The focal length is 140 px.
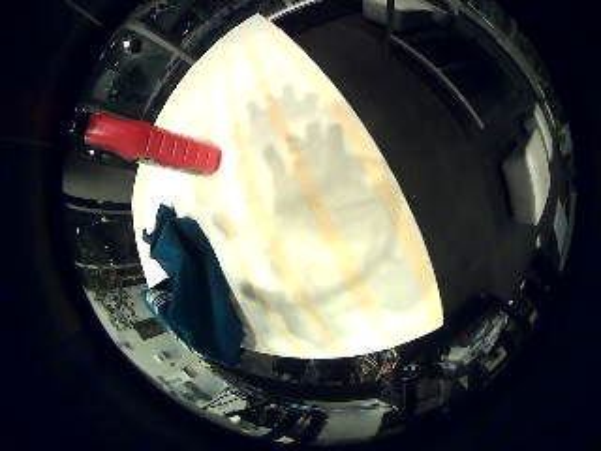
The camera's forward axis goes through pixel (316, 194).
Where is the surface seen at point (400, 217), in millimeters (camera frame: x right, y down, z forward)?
(74, 27, 116)

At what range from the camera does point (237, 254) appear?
0.527 feet

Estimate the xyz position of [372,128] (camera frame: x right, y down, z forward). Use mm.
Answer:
(67, -73, 163)

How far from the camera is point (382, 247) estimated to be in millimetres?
118

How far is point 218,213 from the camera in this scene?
0.175m

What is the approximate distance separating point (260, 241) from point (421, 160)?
0.189 metres

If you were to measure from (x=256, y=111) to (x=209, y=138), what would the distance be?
0.361 ft

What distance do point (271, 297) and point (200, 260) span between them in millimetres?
115

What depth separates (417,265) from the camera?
0.106 metres

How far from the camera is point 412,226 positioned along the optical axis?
0.112 m

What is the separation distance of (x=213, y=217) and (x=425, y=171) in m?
0.272

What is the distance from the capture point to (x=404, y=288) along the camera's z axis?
0.349ft

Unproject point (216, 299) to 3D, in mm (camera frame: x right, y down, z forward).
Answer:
(-148, 162, 137)

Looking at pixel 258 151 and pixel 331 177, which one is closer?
pixel 331 177

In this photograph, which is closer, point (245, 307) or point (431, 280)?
point (431, 280)

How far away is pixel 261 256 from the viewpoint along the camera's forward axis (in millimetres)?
149

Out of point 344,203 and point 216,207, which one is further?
point 216,207

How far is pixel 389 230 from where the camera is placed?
0.118m

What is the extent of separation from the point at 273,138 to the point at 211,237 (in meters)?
0.179

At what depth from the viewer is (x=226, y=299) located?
0.146m

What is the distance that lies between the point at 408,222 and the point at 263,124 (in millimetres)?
198
